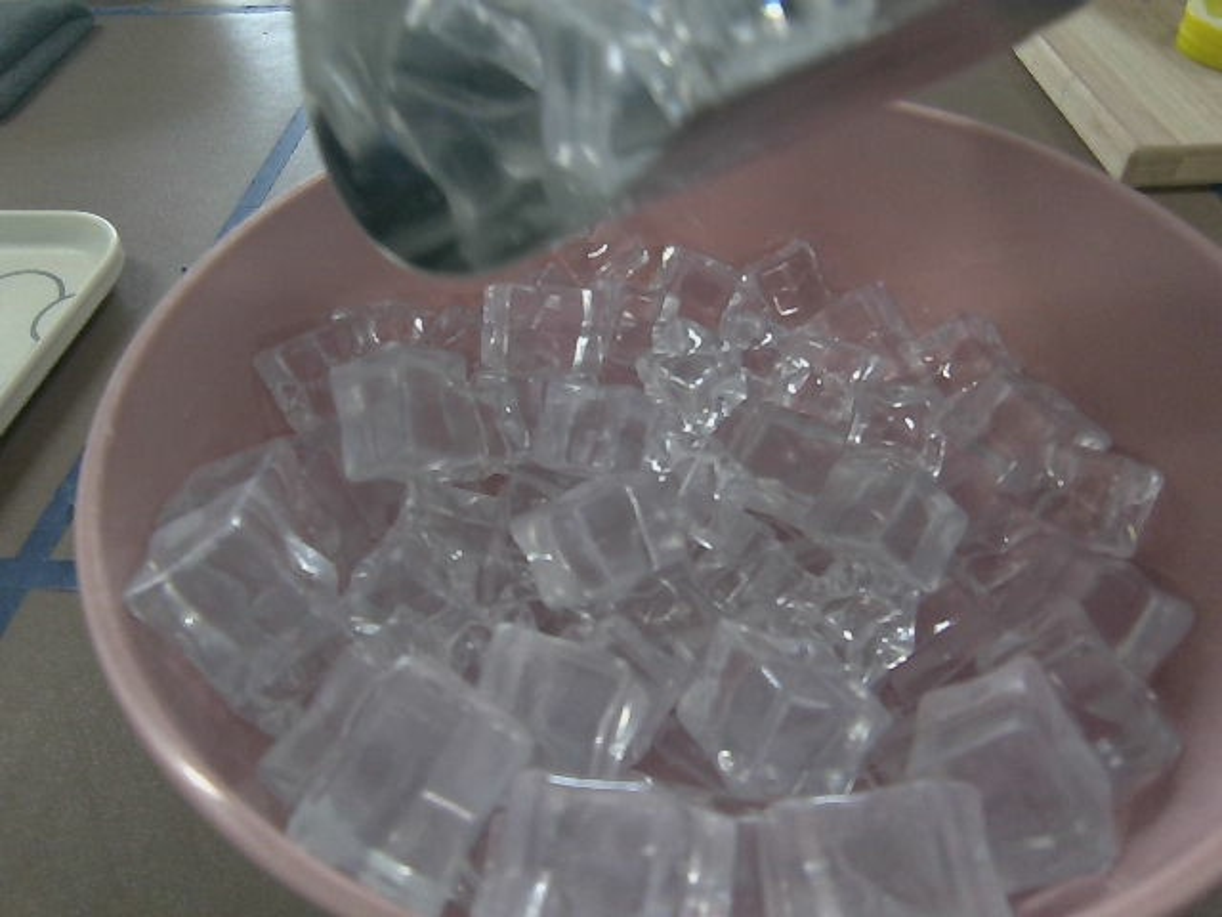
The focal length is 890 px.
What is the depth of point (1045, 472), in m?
0.18
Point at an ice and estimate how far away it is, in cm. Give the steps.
Pixel: (898, 851)
Edges: (758, 848), (988, 848)
Size in the image = 988 - 758 = 230 px
Real size ≈ 3.0 cm
Distance = focal length × real size / size in the image = 890 × 3.0 / 230 = 11.6 cm
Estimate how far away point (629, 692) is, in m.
0.15
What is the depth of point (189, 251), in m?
0.35
